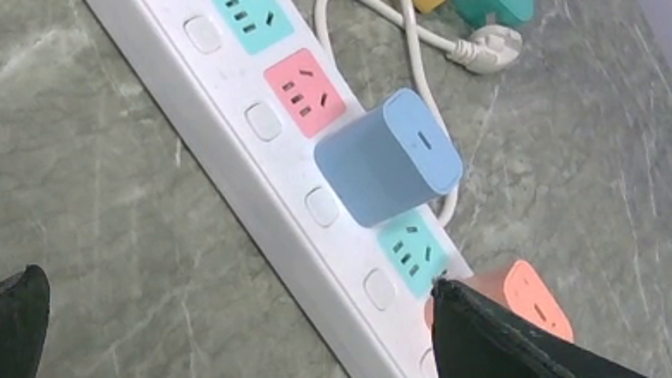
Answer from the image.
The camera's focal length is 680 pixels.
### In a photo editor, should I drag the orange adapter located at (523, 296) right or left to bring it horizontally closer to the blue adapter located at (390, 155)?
Left.

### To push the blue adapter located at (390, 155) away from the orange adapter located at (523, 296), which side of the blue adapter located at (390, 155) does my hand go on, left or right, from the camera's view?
Right.

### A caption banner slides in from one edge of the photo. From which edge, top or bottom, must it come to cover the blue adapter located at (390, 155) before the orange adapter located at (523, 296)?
Top.

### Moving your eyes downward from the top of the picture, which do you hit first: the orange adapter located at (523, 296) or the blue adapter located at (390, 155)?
The blue adapter.

